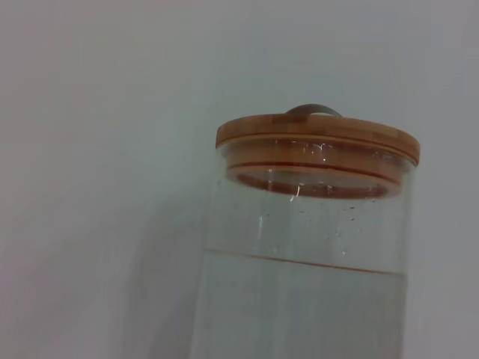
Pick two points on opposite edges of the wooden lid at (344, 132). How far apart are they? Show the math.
Actual span: about 12.4 cm
Edges: (227, 122), (415, 139)
Apparent span = sqrt((415 - 227)^2 + (139 - 122)^2) = 189 px
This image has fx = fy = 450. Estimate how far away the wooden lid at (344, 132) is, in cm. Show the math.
Distance from the camera = focal length * actual span / apparent span = 450 * 12.4 / 189 = 29.5 cm
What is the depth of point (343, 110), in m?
0.478
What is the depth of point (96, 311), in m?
0.394
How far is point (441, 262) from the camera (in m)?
0.535
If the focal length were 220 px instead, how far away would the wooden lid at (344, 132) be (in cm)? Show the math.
Distance from the camera = focal length * actual span / apparent span = 220 * 12.4 / 189 = 14.4 cm
